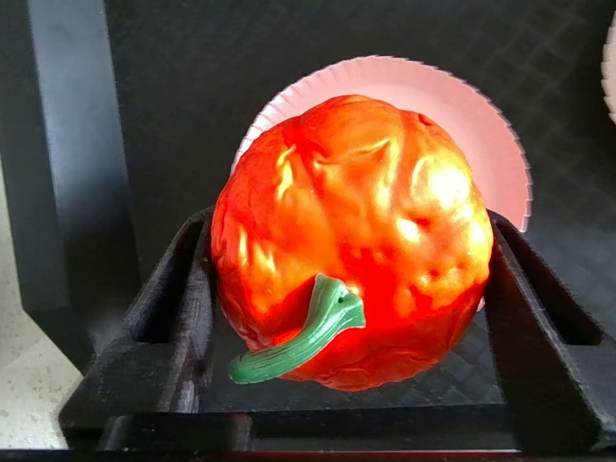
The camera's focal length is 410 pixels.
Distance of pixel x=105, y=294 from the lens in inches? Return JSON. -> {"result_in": 7.3}
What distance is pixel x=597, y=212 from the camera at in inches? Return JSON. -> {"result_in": 5.7}
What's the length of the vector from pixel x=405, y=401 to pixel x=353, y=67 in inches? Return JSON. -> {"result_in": 5.2}
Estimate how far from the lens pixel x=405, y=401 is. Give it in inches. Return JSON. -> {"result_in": 6.4}
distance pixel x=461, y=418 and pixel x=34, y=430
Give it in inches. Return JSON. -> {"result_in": 8.2}
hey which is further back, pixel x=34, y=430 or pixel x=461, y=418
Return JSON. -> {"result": "pixel x=34, y=430"}
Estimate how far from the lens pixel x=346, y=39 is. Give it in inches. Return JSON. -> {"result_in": 6.4}
